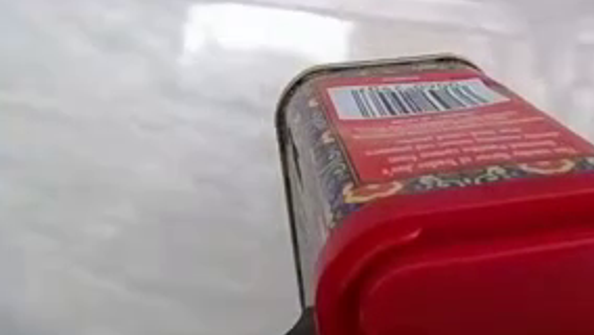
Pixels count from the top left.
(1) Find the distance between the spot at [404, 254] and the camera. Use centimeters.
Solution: 7.3 cm
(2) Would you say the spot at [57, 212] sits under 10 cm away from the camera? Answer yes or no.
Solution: no
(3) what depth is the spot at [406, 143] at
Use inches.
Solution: 3.8 in
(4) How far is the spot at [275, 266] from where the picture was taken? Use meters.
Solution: 0.280 m
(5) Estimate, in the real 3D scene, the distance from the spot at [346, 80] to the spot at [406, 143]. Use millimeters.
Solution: 41 mm
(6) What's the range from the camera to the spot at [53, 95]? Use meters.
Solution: 0.288 m
